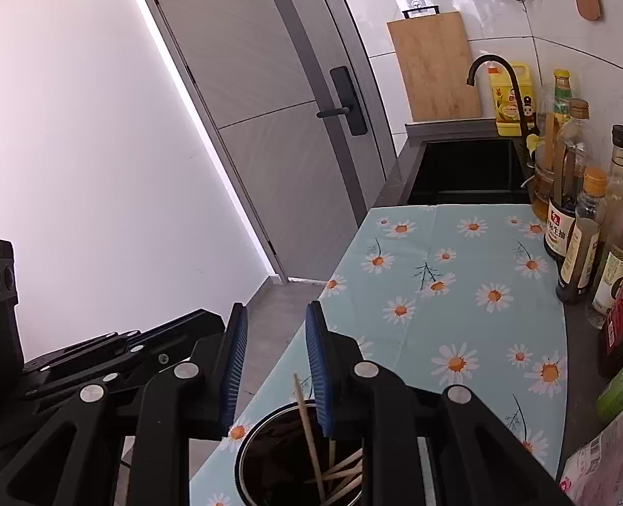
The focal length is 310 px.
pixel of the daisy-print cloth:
(x=470, y=305)
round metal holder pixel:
(x=257, y=488)
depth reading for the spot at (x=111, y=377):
100 mm
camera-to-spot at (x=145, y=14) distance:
1073 mm
